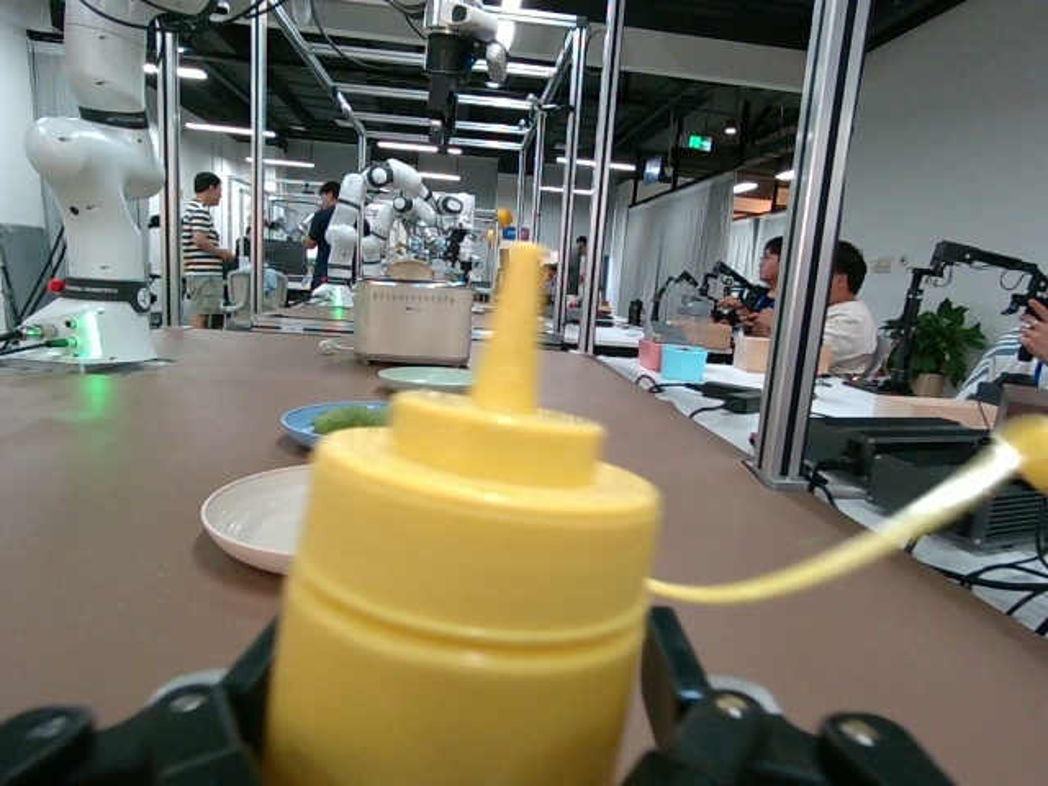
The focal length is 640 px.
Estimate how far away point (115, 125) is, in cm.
103.6
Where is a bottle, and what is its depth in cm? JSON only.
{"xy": [465, 590], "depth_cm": 9.2}
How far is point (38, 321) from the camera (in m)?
1.030
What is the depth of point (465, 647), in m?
0.093
